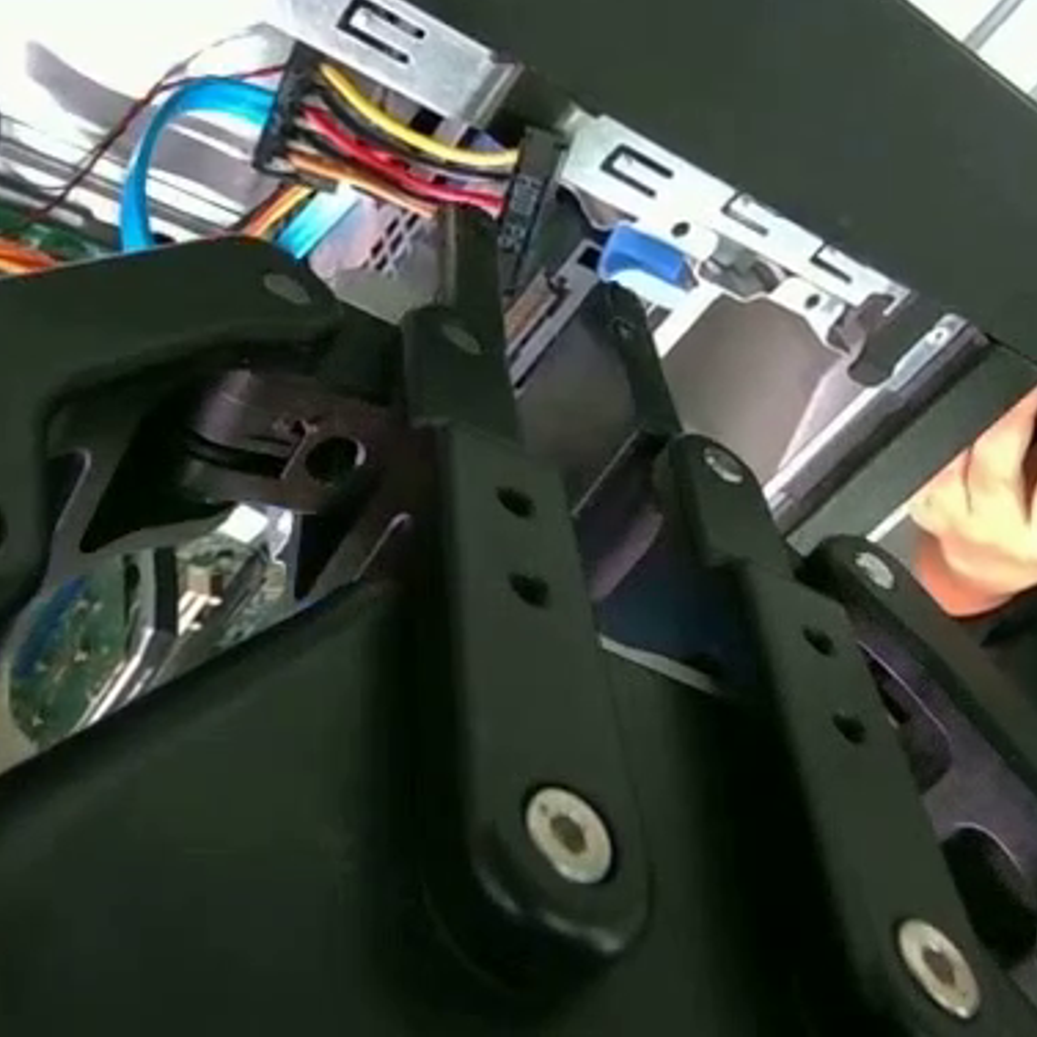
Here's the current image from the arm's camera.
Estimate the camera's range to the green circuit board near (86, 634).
39.0 cm
